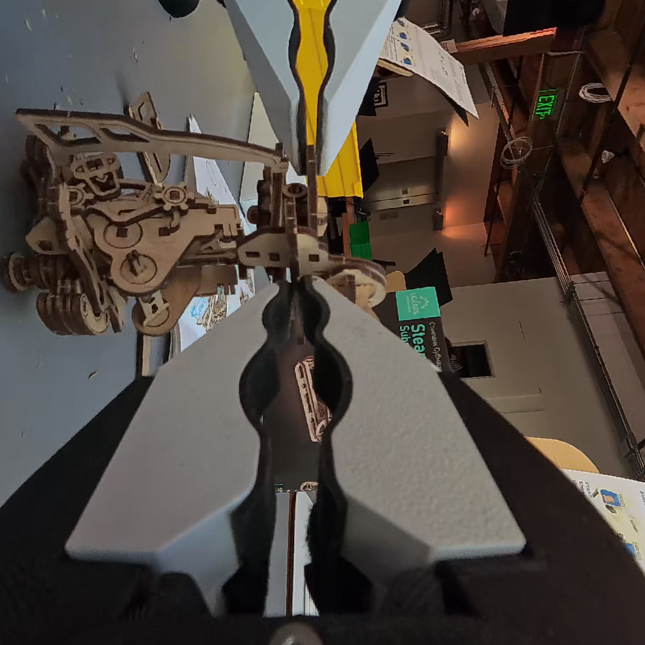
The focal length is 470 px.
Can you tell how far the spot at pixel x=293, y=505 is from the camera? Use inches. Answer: approximately 19.9 inches
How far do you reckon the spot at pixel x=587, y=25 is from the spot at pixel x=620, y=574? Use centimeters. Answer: approximately 624.6 centimeters
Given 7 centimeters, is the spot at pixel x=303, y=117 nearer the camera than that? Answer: no
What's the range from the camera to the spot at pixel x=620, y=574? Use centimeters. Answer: approximately 6.3 centimeters
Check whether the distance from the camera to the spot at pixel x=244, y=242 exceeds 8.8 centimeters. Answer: yes
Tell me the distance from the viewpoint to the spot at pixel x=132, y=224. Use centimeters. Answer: approximately 13.9 centimeters
